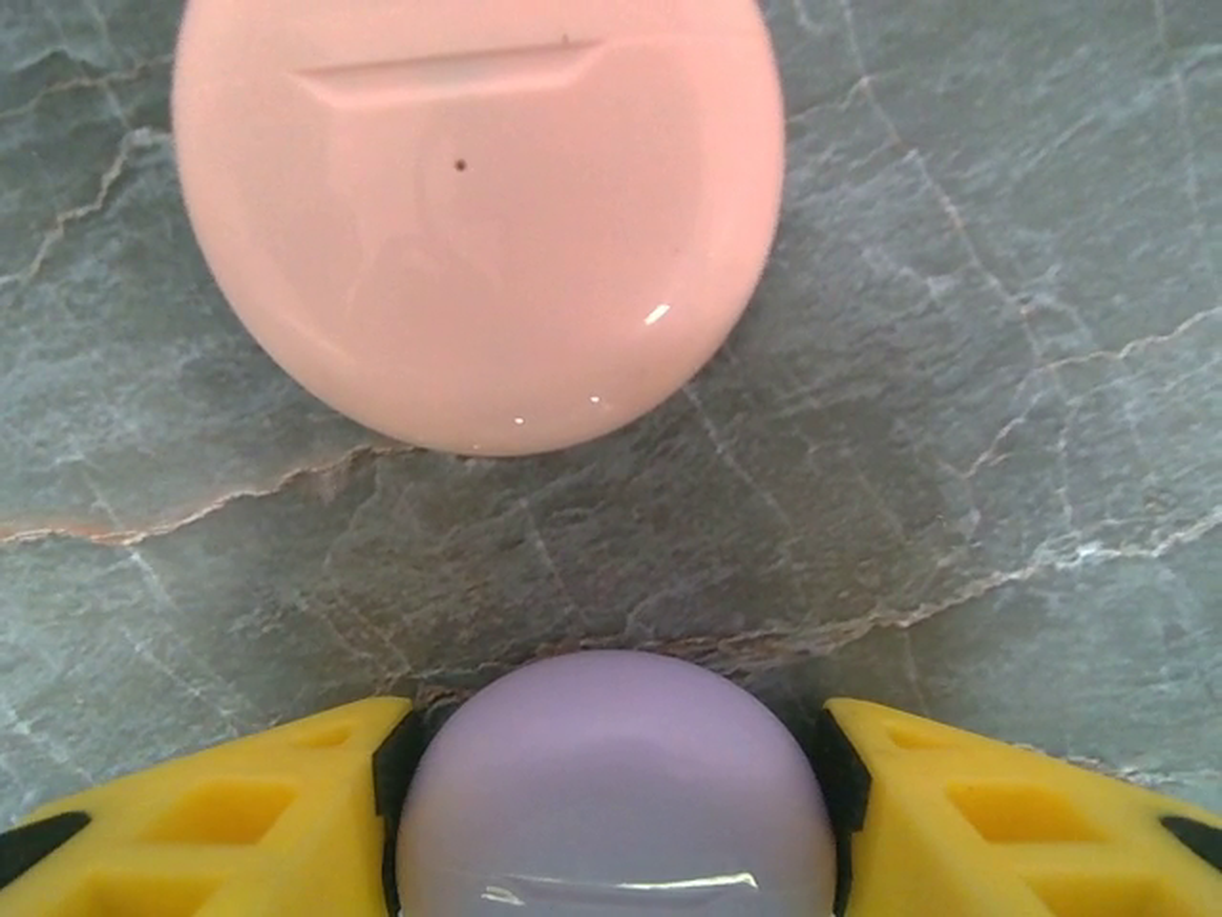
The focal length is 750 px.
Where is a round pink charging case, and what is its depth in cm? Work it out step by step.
Position in the image: (485, 218)
Edge pixels: (193, 227), (774, 227)
Apparent size = 774 - 193 = 581 px
Real size ≈ 4.6 cm
Depth = focal length · real size / apparent size = 750 · 4.6 / 581 = 5.9 cm
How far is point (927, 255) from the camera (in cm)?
7.5
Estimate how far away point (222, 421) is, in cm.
8.2
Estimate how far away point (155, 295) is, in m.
0.078
